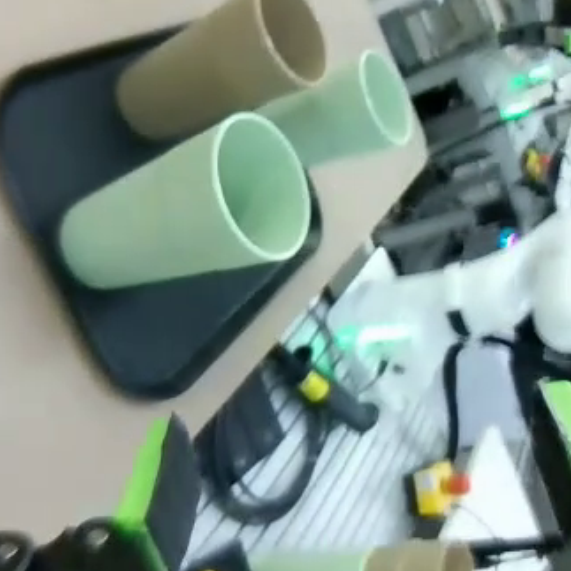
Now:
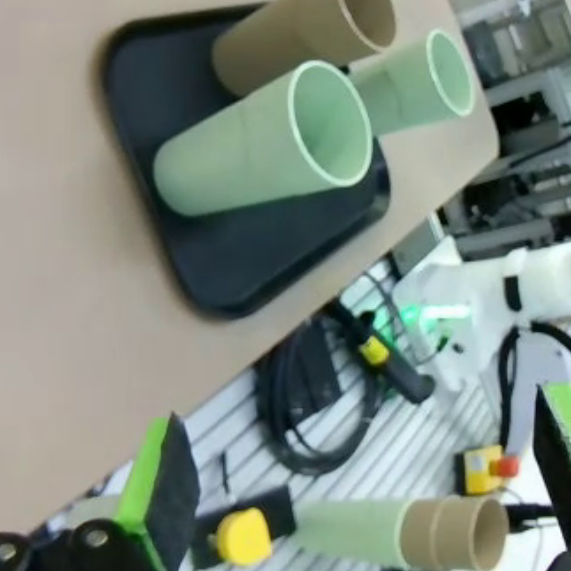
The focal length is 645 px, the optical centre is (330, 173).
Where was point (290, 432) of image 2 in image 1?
[235, 485]
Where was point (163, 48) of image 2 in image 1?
[61, 92]
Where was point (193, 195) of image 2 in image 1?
[107, 267]
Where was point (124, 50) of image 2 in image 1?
[16, 99]
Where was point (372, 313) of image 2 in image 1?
[308, 347]
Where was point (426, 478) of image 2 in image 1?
[378, 504]
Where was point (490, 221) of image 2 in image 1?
[412, 212]
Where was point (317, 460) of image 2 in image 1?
[265, 508]
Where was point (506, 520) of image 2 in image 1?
[471, 559]
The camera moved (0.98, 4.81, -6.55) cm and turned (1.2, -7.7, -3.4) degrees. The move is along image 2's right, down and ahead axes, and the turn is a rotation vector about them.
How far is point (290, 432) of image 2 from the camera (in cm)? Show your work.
Same point in image 1: (235, 485)
Lens distortion: too large to triangulate
Depth ≈ 73.9 cm
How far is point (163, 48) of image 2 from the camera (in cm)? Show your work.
Same point in image 1: (61, 92)
Lens distortion: too large to triangulate
Depth ≈ 54.4 cm
